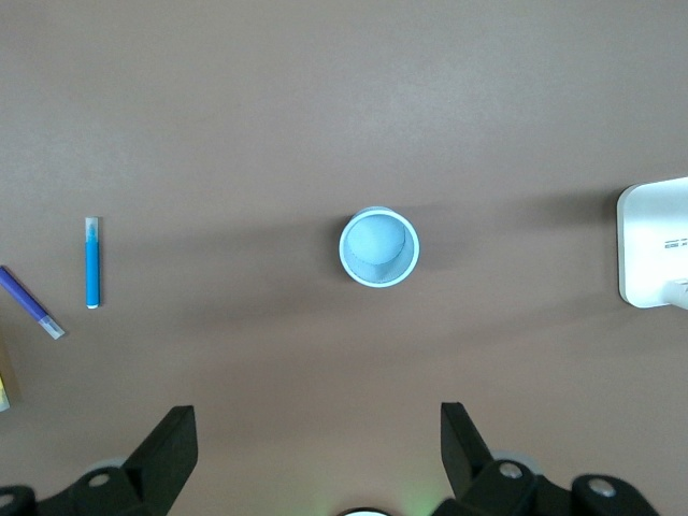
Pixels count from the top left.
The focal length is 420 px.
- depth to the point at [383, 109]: 0.529 m
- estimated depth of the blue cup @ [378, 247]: 0.565 m
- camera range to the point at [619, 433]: 0.625 m
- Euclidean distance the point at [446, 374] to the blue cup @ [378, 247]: 0.217 m
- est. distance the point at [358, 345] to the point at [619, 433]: 0.421 m
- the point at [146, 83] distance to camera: 0.530 m
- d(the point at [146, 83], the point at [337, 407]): 0.522 m
